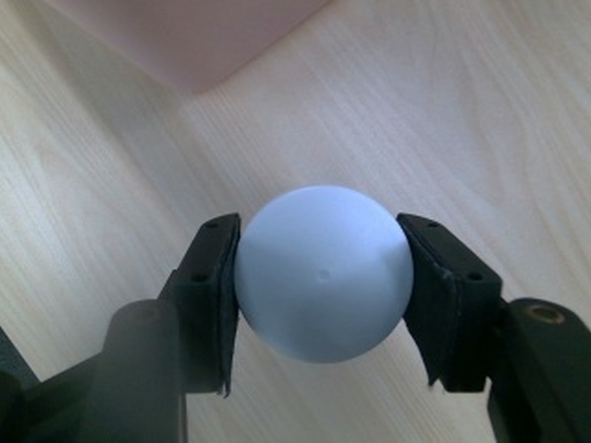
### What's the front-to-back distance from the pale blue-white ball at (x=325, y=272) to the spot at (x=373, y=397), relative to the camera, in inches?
4.7 inches

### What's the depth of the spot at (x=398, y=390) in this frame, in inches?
8.0 inches

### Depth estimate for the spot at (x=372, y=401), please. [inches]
8.0 inches

